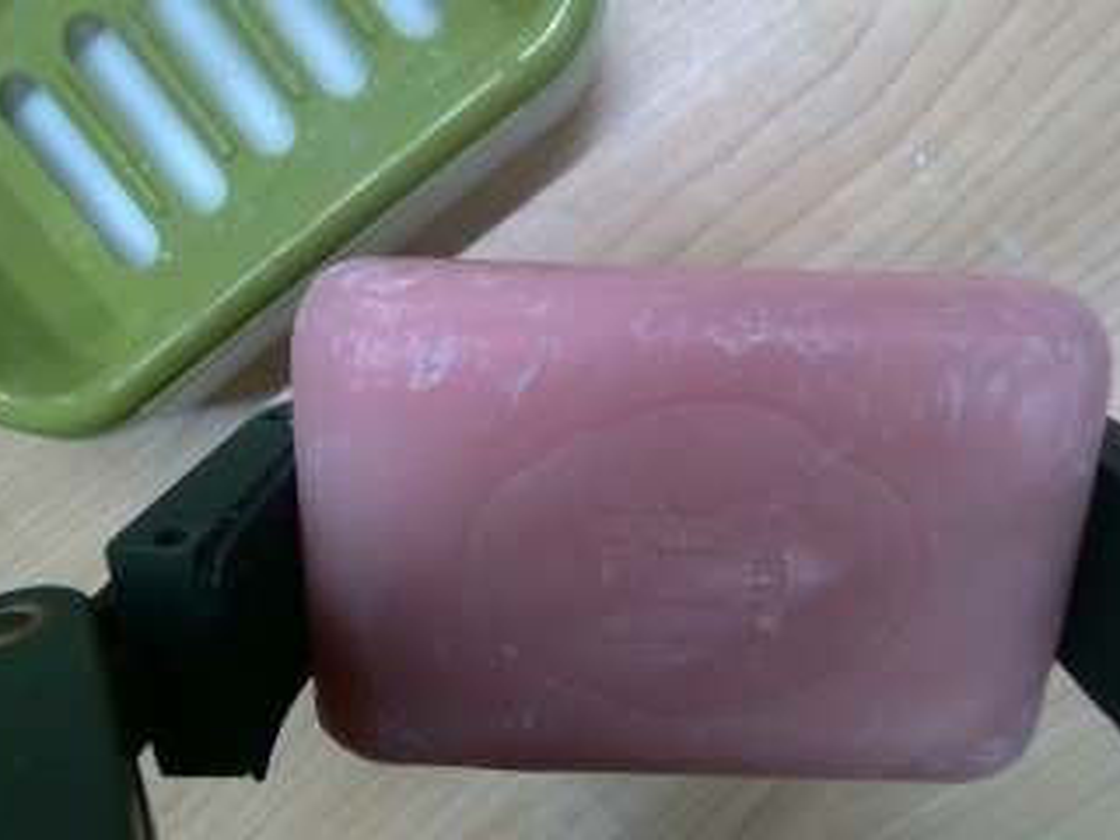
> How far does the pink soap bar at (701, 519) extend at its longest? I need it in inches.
roughly 3.0 inches
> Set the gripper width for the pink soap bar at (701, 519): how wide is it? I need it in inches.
roughly 2.0 inches
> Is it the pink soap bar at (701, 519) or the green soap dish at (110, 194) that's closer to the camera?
the pink soap bar
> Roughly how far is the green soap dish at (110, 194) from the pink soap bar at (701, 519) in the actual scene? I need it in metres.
roughly 0.136 metres
